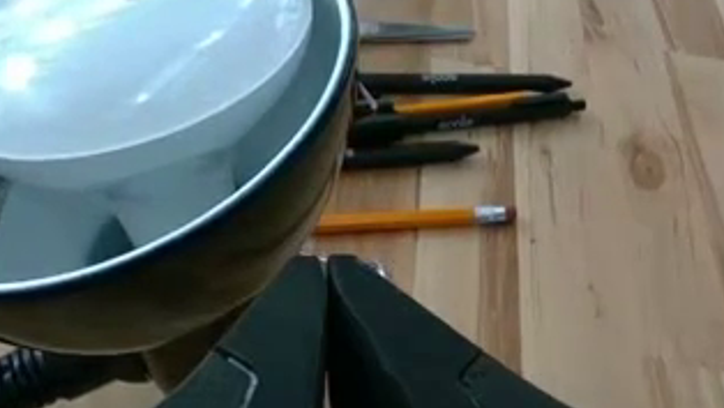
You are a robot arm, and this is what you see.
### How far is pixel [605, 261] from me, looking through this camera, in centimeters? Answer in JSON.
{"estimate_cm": 34.5}

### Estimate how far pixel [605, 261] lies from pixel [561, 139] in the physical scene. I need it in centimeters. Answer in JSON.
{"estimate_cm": 7.5}

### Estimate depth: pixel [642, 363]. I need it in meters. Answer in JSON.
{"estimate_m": 0.315}

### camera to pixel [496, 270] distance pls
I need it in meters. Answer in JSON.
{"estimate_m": 0.333}

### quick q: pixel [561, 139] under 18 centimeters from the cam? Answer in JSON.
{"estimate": false}

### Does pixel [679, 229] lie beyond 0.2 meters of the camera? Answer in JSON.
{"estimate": true}

